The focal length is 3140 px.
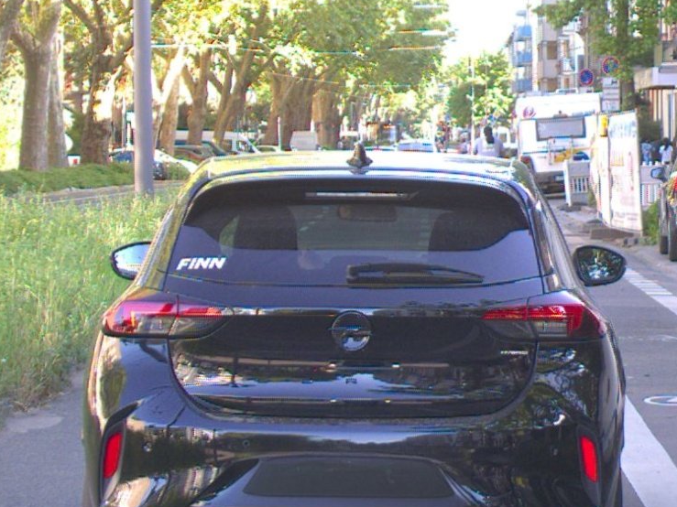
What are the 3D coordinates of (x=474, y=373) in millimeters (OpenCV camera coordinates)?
(389, 343, 9024)

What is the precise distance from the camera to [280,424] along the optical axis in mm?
9055

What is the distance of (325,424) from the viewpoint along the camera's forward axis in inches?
354

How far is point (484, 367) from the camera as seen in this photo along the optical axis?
9.05 m

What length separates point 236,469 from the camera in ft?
29.8

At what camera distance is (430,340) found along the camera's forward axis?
901 cm

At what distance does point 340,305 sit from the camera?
9.17m

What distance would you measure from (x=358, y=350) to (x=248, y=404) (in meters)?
0.36

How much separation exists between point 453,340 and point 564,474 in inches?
19.6

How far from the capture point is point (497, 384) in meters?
9.01

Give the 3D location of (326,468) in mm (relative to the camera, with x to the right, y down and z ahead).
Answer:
(-35, 614, 9053)

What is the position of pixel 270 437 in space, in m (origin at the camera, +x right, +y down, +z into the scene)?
(-0.19, 0.53, 9.06)

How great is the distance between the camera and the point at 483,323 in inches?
359

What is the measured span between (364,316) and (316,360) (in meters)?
0.24

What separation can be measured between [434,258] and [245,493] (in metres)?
0.99

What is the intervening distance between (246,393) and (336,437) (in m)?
0.29

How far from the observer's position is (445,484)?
354 inches

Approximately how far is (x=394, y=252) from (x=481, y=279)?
0.98 feet
